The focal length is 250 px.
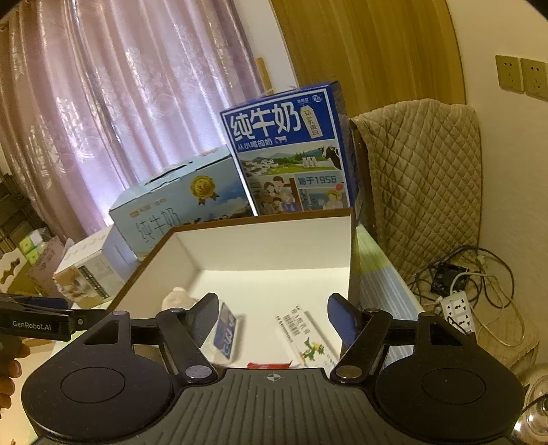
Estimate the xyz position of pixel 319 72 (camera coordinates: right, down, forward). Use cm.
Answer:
(9.7, -35.2, 46.1)

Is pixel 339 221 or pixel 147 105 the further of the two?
pixel 147 105

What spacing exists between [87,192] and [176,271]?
4.376ft

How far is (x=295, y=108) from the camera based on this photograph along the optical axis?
15.41 inches

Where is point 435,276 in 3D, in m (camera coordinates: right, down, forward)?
(0.499, 0.120, 0.670)

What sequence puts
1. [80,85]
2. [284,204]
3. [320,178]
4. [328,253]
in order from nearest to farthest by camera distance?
[328,253]
[320,178]
[284,204]
[80,85]

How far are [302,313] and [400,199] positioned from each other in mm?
398

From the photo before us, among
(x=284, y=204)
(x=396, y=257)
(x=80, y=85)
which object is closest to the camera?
(x=284, y=204)

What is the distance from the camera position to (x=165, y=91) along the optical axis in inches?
43.78

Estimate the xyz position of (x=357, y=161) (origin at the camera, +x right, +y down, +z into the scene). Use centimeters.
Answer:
(17.6, -15.9, 50.5)

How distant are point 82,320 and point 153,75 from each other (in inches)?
53.45

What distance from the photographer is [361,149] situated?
0.510 metres

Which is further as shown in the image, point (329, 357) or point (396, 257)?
point (396, 257)

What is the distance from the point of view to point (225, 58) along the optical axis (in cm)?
102.3

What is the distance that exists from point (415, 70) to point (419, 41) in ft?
0.291

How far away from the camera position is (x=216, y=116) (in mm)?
1203

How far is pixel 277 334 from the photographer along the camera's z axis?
0.352 metres

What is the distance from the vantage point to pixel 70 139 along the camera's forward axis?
43.22 inches

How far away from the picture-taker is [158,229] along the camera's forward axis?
0.475m

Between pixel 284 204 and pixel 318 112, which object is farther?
pixel 284 204

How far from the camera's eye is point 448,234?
0.640 meters

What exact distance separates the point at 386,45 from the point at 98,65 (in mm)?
1395

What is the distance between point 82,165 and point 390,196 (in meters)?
1.622
